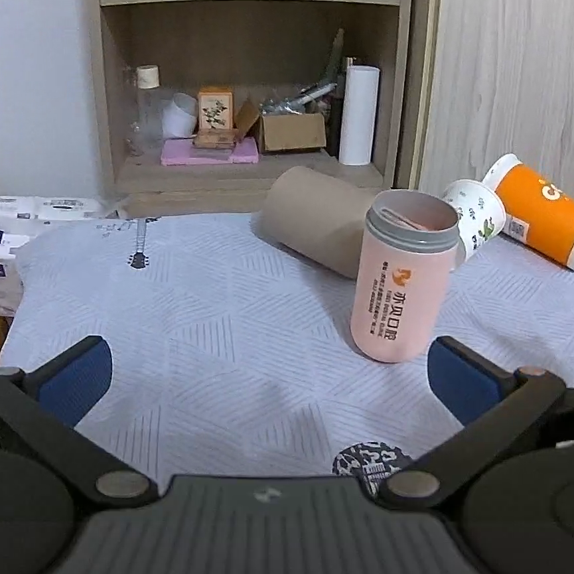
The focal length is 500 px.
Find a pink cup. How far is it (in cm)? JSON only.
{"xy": [411, 230], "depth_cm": 28.6}
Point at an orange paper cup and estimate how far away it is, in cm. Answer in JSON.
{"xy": [547, 221], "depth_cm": 45.2}
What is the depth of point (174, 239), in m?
0.48
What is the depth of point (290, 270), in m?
0.45
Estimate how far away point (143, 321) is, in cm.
37.7
